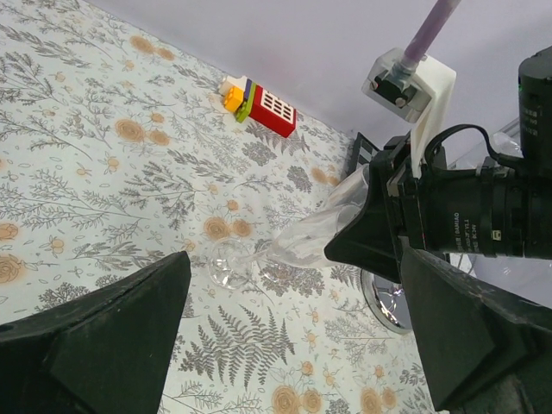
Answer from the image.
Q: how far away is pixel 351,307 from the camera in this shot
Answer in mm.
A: 588
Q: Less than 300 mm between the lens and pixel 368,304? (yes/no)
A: No.
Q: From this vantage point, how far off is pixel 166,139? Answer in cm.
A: 55.5
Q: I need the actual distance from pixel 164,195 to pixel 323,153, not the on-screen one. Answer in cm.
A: 39.5
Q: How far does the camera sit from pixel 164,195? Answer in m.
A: 0.500
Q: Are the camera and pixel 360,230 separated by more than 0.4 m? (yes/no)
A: No.
